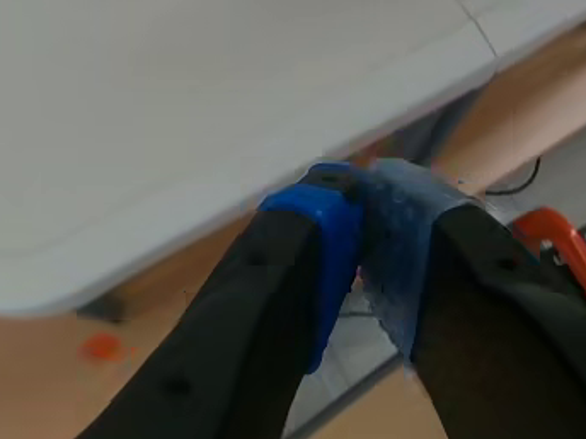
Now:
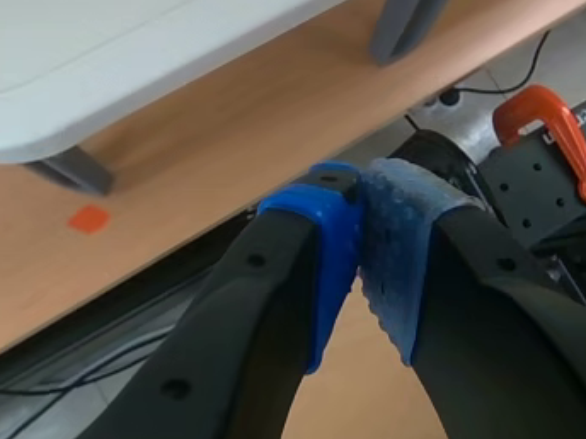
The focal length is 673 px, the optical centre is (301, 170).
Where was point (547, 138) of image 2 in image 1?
[557, 260]
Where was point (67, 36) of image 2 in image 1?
[91, 195]
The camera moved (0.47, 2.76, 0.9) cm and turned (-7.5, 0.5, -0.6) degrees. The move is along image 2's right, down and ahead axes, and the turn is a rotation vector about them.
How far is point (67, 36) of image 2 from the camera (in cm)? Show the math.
Same point in image 1: (91, 195)
Lens distortion: small
Corrected for the turn = (91, 195) rotated by (7.5, -0.5, 0.6) degrees = (84, 104)
Parallax in y = 104 - 36 = 68 px
Pixels from centre = 104 - 170 = -66 px
Depth = (focal length * move down - pixels from centre * move ahead) / parallax = (673 * 2.76 - (-66) * 0.9) / 68 = (1857.48 - (-59.4)) / 68 = 1916.88 / 68 = 28.2 cm
